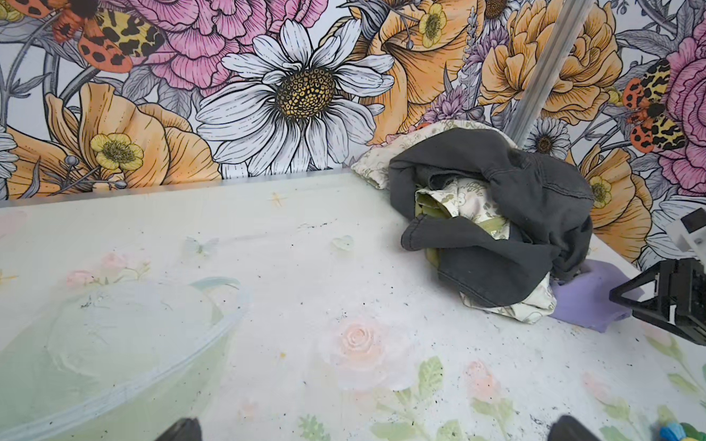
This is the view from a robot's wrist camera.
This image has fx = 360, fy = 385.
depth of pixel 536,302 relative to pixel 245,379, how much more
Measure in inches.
3.4
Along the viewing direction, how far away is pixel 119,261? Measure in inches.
17.7
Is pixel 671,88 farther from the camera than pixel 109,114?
yes
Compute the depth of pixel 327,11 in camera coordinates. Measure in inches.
21.9
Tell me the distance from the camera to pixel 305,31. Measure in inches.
22.0
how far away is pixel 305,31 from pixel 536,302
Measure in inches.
19.4
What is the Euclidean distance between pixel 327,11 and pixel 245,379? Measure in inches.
19.1
